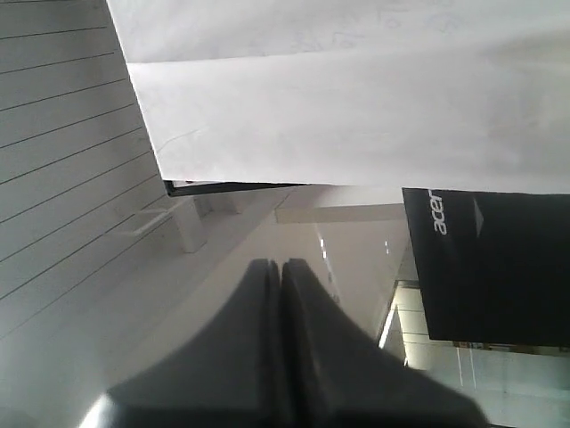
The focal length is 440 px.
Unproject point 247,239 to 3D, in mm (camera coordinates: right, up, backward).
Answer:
(-290, -359, -3494)

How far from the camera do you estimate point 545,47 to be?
54.9 cm

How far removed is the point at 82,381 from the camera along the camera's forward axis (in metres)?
2.583

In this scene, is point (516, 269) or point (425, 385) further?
point (516, 269)

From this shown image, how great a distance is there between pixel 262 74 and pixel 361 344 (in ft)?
2.241

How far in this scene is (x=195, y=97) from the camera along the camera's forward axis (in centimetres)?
78.4

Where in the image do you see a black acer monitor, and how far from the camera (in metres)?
(490, 259), 0.839 metres

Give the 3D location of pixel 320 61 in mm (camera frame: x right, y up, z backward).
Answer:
(56, 204, -672)

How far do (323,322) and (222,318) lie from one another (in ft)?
0.062

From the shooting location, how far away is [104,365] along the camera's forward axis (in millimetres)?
2647

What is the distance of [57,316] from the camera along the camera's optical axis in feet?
8.891

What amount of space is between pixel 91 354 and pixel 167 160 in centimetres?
230.6

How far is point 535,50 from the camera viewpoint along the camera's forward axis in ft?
1.815

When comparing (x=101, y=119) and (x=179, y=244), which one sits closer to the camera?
(x=101, y=119)

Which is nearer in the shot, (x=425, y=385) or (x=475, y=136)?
(x=425, y=385)

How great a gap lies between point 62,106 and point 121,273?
1.185m

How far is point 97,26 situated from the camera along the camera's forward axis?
2.944 meters

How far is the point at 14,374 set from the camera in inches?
97.15
